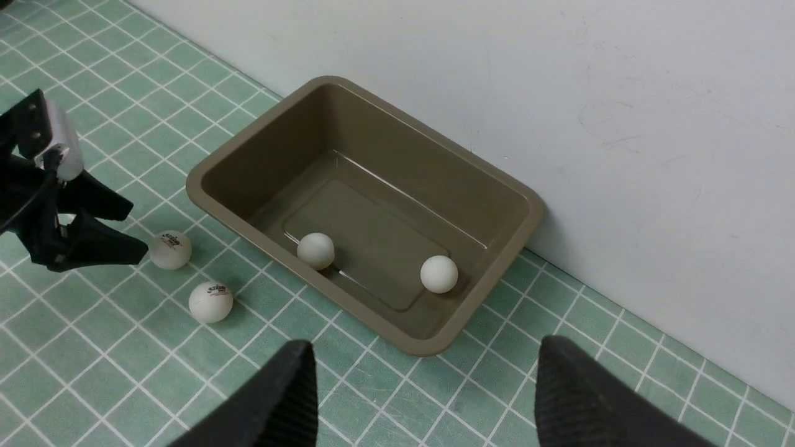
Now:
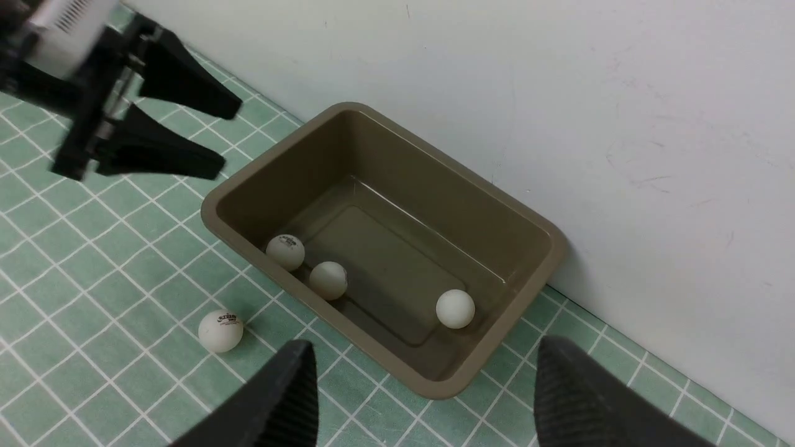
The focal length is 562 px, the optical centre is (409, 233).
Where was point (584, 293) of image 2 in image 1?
[561, 255]
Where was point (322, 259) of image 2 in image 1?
[308, 231]
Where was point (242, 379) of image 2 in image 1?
[235, 349]
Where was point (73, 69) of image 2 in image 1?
moved
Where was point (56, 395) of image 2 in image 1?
[52, 369]
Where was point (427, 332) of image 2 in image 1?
[413, 297]
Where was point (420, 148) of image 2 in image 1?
[399, 118]
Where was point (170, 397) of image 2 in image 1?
[164, 367]
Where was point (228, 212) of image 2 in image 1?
[213, 187]
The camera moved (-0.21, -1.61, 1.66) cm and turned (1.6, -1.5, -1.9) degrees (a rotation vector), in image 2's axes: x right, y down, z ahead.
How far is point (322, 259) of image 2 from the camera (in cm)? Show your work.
Match in image 1: (308, 231)
Lens distortion: small
With the camera's turn undone = (308, 231) rotated by (-1.6, 1.5, 1.9) degrees = (323, 244)
Parallax in y = 244 − 259 = -15 px
Pixels from centre = 244 − 233 = 11 px
Depth = (focal length × move down − pixels from centre × move ahead) ÷ parallax = (562 × (-1.61) − 11 × 1.66) ÷ (-15) = (-904.82 − 18.26) ÷ (-15) = -923.08 ÷ (-15) = 61.5 cm
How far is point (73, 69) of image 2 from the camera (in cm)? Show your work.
Match in image 1: it moved, so can't triangulate
Estimated depth ≈ 32.5 cm
